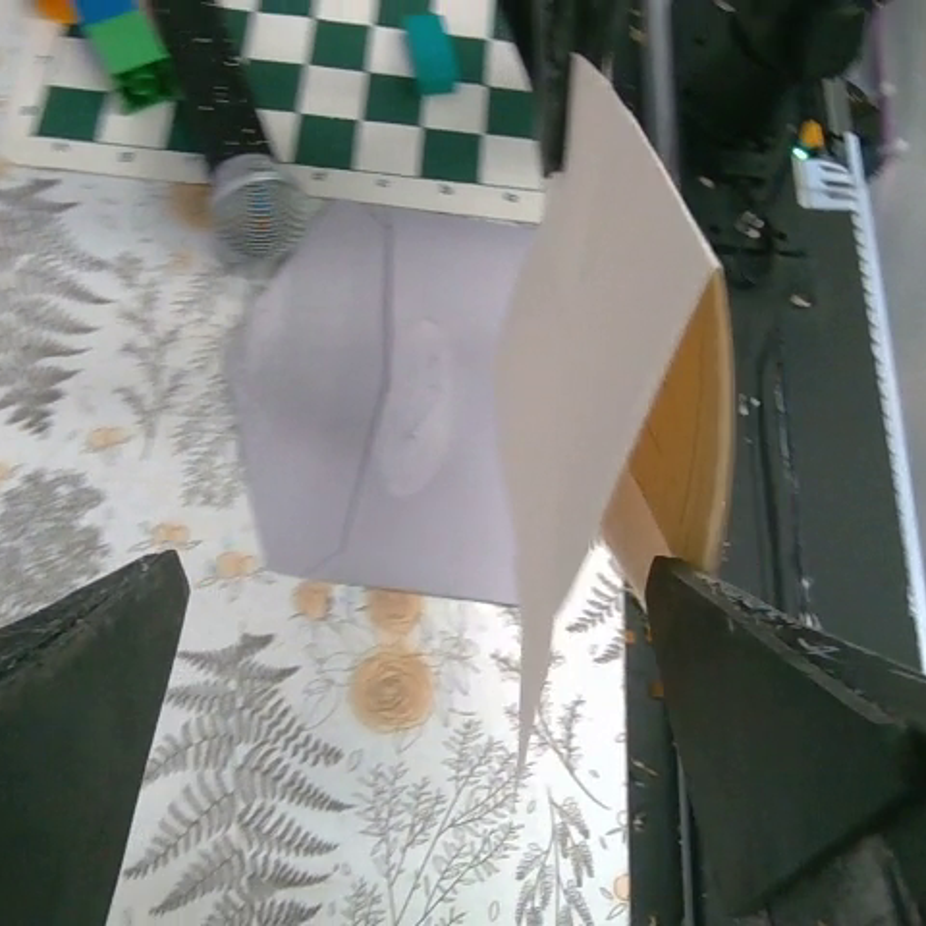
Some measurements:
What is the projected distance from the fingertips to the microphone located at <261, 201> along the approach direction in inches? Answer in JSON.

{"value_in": 11.5}

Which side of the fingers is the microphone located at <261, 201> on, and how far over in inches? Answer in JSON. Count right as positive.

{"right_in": -3.1}

